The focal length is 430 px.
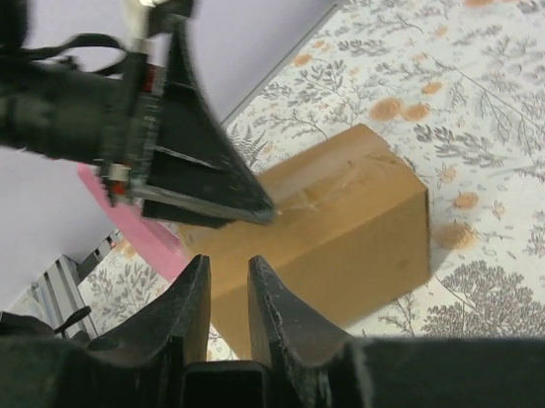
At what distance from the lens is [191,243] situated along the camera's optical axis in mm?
346

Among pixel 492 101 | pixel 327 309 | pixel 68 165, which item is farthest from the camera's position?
pixel 68 165

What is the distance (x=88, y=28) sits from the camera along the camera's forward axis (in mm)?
619

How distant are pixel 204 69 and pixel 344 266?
1.787 feet

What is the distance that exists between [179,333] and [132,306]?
0.519 m

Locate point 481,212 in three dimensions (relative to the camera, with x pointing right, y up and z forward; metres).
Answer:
(0.185, -0.008, 0.399)

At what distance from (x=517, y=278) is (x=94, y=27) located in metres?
0.626

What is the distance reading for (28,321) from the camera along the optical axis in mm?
428

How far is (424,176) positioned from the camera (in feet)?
1.487

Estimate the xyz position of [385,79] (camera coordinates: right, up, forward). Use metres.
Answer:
(0.145, 0.162, 0.575)

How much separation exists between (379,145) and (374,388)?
32.2 cm

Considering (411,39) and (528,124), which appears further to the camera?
(411,39)

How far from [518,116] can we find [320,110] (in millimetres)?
242

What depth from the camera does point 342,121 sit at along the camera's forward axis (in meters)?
0.569

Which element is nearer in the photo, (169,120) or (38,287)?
(169,120)

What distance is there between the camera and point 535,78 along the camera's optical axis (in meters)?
0.460

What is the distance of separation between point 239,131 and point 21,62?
1.479 feet

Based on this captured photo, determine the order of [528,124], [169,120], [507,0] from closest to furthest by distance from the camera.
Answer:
1. [169,120]
2. [528,124]
3. [507,0]

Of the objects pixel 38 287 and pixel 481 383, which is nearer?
pixel 481 383

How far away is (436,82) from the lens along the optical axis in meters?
0.526

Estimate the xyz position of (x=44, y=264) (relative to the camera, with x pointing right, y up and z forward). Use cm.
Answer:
(-40.2, -10.6, 71.3)

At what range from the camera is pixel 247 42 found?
2.568 feet

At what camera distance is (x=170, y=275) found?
0.518 metres
